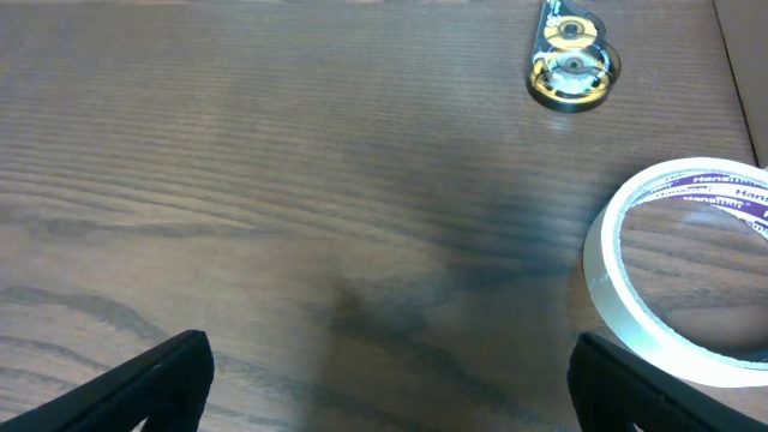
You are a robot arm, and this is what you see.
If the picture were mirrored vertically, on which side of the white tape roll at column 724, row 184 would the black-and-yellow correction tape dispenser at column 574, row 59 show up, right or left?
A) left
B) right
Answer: A
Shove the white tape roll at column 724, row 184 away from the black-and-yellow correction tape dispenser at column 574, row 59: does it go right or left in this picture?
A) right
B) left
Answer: A
